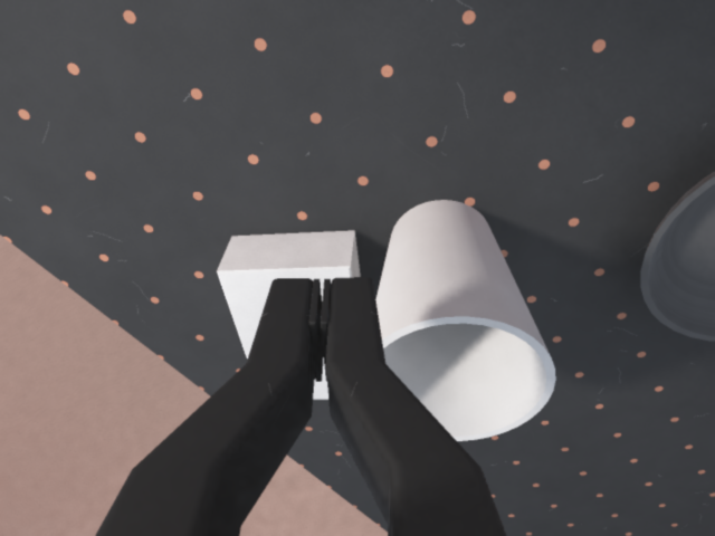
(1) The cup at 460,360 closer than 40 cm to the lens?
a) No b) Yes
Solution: b
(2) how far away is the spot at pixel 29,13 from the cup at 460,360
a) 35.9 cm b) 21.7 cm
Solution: b
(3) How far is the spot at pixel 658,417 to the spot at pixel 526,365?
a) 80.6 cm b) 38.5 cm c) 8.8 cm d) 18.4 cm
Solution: d
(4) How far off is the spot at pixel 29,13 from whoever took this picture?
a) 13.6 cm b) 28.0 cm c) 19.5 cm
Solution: c
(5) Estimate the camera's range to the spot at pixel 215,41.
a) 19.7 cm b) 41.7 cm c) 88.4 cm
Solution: a
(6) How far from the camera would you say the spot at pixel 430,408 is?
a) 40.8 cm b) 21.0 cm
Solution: b
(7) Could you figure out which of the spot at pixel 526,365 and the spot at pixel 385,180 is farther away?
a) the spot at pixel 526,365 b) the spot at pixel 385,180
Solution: b
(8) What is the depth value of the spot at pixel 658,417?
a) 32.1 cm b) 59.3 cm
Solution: a
